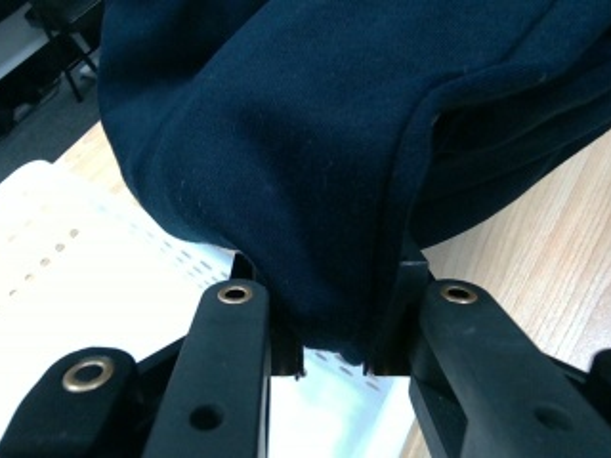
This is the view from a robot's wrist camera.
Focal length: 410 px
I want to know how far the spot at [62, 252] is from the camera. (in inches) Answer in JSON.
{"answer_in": 12.7}

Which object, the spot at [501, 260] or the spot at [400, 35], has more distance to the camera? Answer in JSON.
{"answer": "spot at [501, 260]"}

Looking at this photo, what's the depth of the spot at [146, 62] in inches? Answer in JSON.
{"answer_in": 5.5}

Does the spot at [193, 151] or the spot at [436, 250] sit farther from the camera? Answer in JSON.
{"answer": "spot at [436, 250]"}

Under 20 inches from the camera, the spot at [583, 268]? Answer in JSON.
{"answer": true}

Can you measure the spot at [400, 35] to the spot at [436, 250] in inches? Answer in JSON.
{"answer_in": 7.9}

